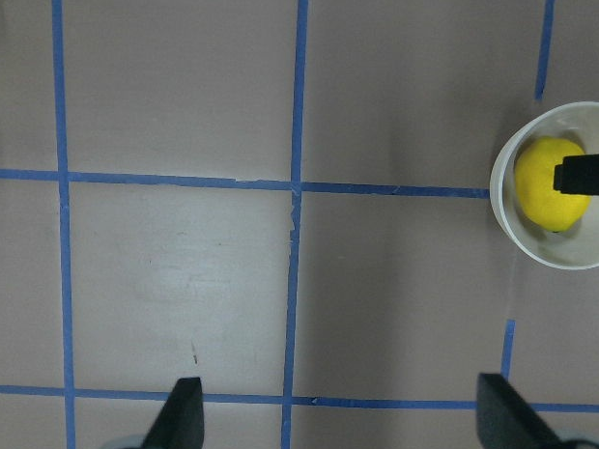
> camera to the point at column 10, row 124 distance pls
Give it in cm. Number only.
46.4
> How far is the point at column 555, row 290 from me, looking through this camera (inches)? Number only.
19.5
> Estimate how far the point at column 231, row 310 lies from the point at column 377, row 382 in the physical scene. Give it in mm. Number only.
186
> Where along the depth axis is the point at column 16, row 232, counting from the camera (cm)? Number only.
48.5
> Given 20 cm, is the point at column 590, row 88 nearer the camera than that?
Nope.
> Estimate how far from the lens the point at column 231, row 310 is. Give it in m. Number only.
0.500
